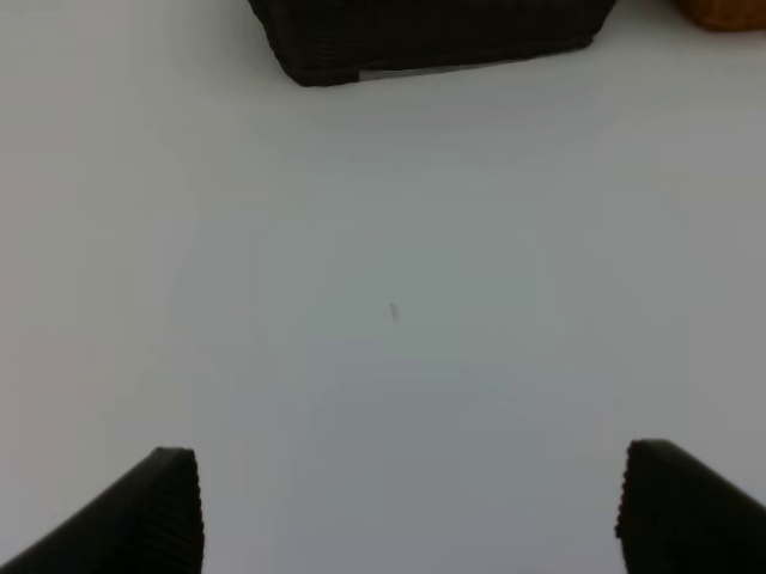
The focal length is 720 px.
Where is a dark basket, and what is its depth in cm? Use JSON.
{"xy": [419, 41], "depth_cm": 50.7}
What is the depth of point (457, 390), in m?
0.406
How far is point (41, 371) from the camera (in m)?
0.408
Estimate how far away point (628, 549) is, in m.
0.116
